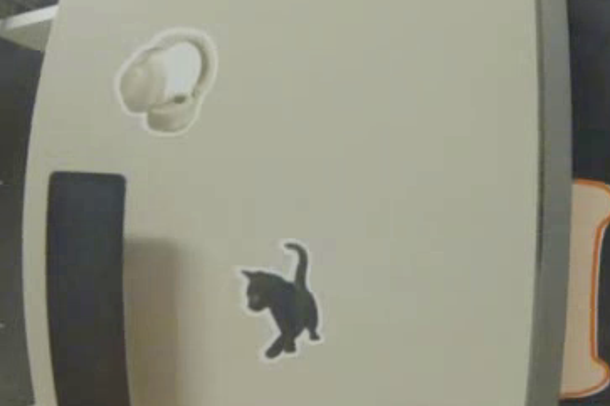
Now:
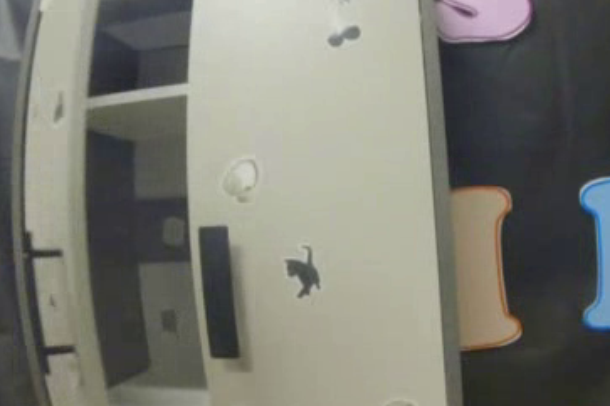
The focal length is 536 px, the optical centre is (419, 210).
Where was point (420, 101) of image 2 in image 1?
[529, 5]
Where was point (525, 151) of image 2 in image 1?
out of view
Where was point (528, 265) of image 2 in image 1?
out of view
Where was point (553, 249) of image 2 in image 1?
out of view
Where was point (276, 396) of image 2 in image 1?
out of view
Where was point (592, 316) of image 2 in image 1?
out of view
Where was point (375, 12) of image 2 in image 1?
out of view
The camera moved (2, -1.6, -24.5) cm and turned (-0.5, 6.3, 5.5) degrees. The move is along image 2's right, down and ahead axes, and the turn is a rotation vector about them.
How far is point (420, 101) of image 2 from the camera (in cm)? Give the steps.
Match in image 1: (529, 5)
Lens distortion: too large to triangulate
Estimated depth ≈ 53.1 cm
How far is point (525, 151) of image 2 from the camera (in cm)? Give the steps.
Match in image 1: out of view, so can't triangulate
Estimated depth ≈ 90.8 cm
